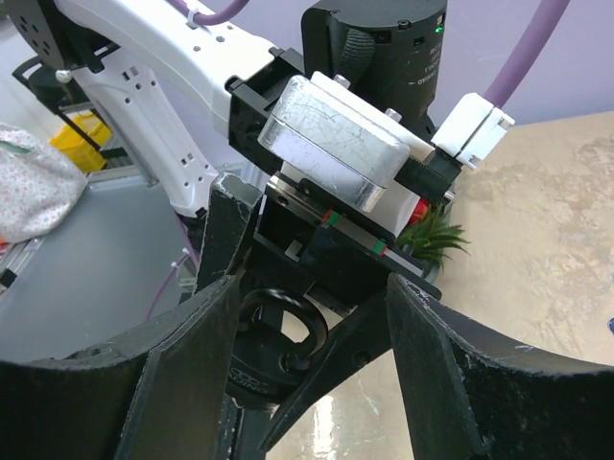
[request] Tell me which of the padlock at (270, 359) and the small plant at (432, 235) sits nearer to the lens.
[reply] The padlock.
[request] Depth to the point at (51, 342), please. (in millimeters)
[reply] 583 mm.
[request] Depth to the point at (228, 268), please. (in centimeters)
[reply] 17.8 cm.
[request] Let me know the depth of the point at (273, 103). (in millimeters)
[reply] 239 mm.
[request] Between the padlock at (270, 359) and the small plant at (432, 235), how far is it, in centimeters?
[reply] 30.3 cm.
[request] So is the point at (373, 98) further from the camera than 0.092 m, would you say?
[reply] Yes.
